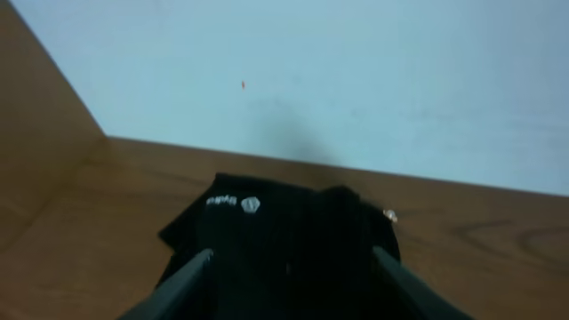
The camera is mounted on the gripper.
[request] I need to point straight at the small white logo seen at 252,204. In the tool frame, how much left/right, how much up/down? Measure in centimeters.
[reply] 4.6 left and 15.0 down
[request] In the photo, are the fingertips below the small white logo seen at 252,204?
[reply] yes
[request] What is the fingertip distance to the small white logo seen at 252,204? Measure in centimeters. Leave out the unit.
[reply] 29.3
